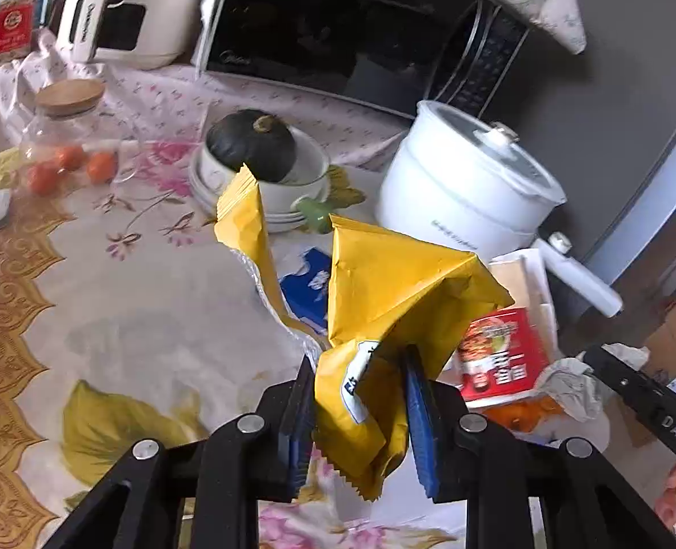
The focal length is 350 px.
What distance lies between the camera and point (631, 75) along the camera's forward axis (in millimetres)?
378

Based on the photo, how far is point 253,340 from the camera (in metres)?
0.300

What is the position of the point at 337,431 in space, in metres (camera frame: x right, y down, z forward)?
(-0.001, 0.047, 0.099)

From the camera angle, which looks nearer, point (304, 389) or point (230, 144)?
point (304, 389)

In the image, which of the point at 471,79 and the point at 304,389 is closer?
the point at 304,389

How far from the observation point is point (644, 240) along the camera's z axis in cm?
40.3

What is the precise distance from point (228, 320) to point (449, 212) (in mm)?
266

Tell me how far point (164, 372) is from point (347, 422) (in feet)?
0.686

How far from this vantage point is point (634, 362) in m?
0.174

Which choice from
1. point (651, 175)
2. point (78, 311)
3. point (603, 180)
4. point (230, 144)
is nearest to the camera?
point (78, 311)

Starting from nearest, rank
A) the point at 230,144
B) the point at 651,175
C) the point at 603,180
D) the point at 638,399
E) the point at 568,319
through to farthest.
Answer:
the point at 638,399 < the point at 230,144 < the point at 651,175 < the point at 603,180 < the point at 568,319

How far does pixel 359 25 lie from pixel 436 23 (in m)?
0.114

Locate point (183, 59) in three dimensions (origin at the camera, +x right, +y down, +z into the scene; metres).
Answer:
(-0.261, -0.350, 0.459)

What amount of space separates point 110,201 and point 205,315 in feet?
0.636

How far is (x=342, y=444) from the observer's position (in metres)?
0.100

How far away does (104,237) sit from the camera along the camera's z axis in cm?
30.7

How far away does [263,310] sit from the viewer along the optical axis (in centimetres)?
32.6

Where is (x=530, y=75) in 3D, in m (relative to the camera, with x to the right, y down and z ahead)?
(0.414, -0.437, 0.594)

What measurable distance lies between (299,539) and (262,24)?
52.8 centimetres

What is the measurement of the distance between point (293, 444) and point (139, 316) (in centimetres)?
25.7

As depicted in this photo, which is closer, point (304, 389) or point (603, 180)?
point (304, 389)

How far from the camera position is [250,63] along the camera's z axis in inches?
15.44

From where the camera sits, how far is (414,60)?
1.449ft
